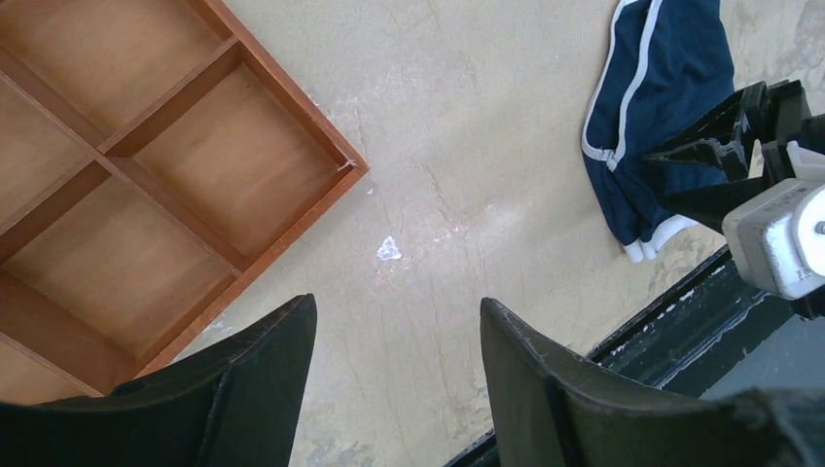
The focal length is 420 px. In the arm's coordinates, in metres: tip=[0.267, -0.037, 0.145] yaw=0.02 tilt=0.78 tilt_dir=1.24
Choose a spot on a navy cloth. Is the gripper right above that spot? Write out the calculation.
Navy cloth: at (665, 82)
Spot straight below the gripper: (337, 248)
Error right in the picture ~ 0.264 m
Error up in the picture ~ 0.127 m
Picture right, in the arm's axes = (cos(yaw), sin(yaw)) = (cos(0.02), sin(0.02)) = (1.000, 0.020)
Picture up, in the arm's axes = (-sin(yaw), cos(yaw)) = (-0.020, 1.000)
Move = error right * picture right + error up * picture up = 0.264 * (1.000, 0.020) + 0.127 * (-0.020, 1.000) = (0.261, 0.132) m
Goal = tip + move = (0.267, -0.037) + (0.261, 0.132) = (0.528, 0.095) m
Distance to move = sqrt(0.261**2 + 0.132**2) = 0.292 m
Lined up (within 0.02 m)? 0.292 >= 0.02, so no
